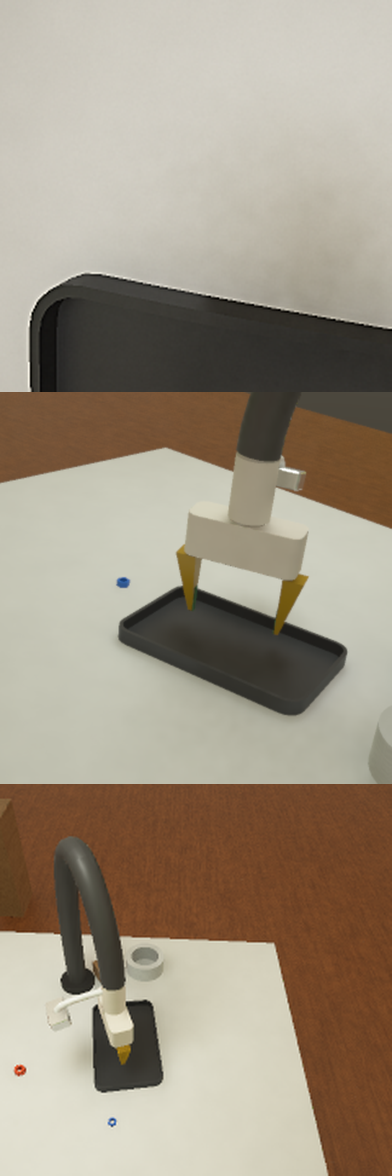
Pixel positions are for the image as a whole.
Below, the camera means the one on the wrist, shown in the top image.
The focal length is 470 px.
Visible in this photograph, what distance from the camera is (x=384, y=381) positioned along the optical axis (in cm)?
16.0

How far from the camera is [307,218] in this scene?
0.165 metres

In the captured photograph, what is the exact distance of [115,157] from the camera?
17.8 centimetres

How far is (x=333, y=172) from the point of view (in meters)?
0.162

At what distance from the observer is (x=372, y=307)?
162mm

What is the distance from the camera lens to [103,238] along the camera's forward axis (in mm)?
182

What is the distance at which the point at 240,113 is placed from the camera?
16.8 centimetres
